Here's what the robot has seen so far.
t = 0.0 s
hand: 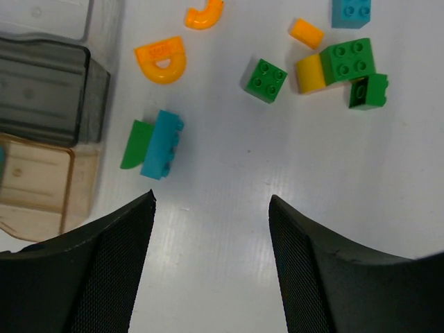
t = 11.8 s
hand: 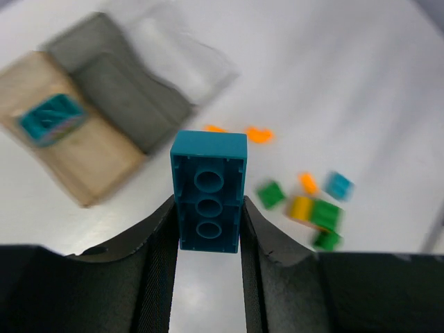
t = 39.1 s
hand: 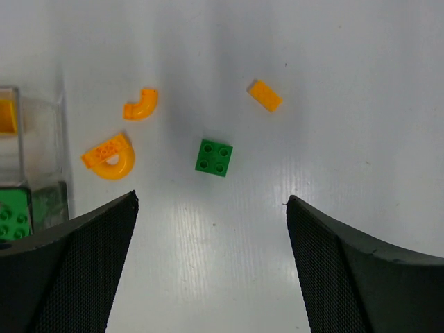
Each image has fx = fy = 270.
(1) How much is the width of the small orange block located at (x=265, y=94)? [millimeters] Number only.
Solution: 18
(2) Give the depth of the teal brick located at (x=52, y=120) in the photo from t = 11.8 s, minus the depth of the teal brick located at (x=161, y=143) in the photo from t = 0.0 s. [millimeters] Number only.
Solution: 48
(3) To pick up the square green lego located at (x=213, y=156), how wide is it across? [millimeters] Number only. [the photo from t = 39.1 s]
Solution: 31
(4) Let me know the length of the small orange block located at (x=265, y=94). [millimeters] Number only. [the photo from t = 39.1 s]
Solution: 38
